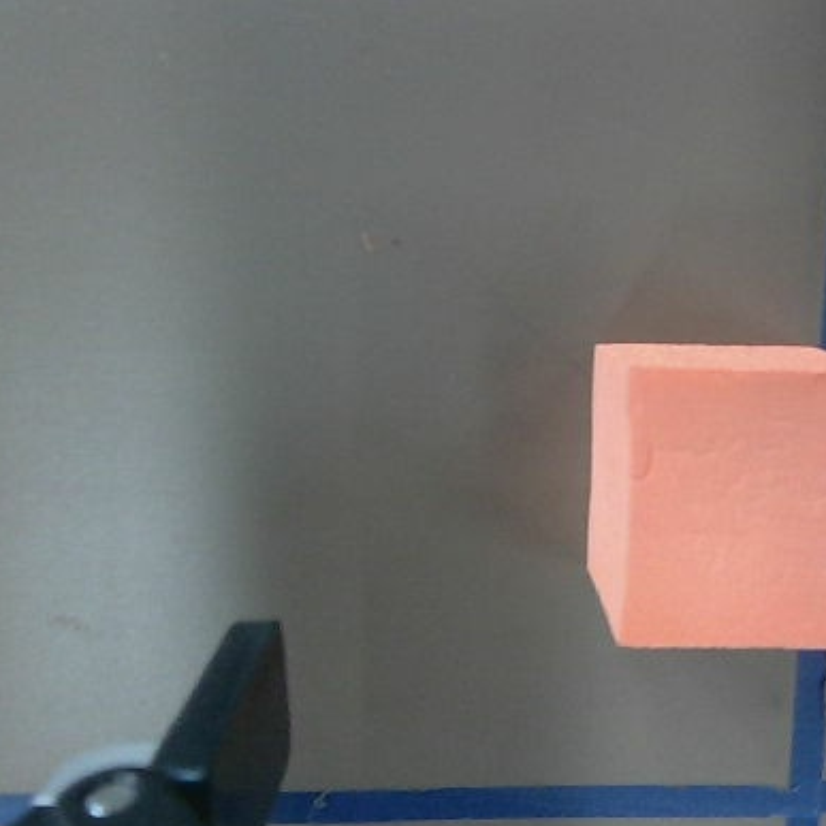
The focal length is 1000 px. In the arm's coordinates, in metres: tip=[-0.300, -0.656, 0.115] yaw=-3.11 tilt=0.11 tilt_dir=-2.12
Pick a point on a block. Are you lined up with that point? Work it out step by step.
Block: at (741, 459)
Where the gripper would land: (536, 494)
Offset right in the picture ≈ 0.041 m
Offset up in the picture ≈ 0.019 m
Picture right, in the arm's axes = (cos(yaw), sin(yaw)) = (cos(-3.11), sin(-3.11)) = (-1.000, -0.032)
Picture up, in the arm's axes = (-sin(yaw), cos(yaw)) = (0.032, -1.000)
Move = offset right × picture right + offset up × picture up = 0.041 × (-1.000, -0.032) + 0.019 × (0.032, -1.000) = (-0.040, -0.020) m
New position = tip + move = (-0.300, -0.656) + (-0.040, -0.020) = (-0.340, -0.676) m
Length of the move = √((-0.040)² + (-0.020)²) = 0.045 m
Lined up (within 0.02 m)? 0.045 ≥ 0.02, so no
